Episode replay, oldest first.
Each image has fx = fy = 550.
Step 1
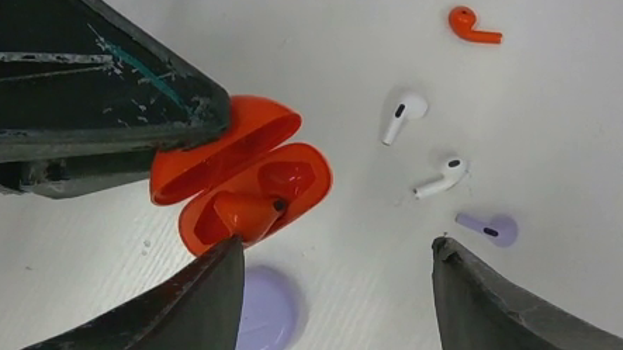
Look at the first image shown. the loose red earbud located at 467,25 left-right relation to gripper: right
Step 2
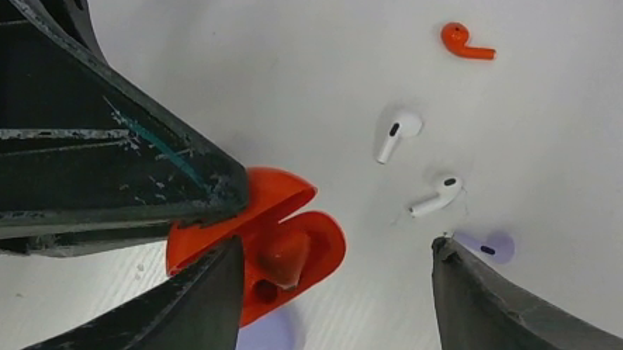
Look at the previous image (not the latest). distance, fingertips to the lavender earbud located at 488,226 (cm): 15.9
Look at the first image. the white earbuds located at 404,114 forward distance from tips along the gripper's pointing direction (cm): 13.4
